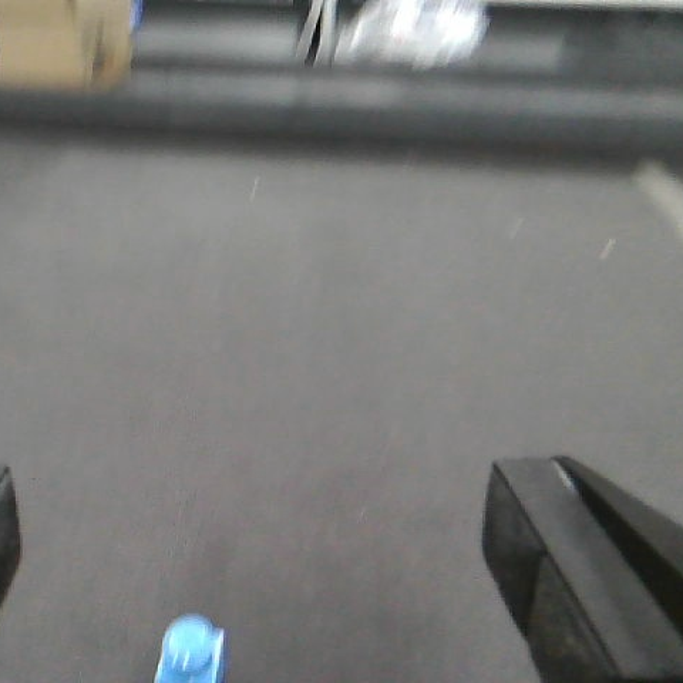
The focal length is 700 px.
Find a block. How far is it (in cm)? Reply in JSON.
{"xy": [189, 653], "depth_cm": 37.2}
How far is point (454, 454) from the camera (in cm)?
55.2
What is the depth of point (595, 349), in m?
0.66
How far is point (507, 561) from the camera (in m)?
0.12
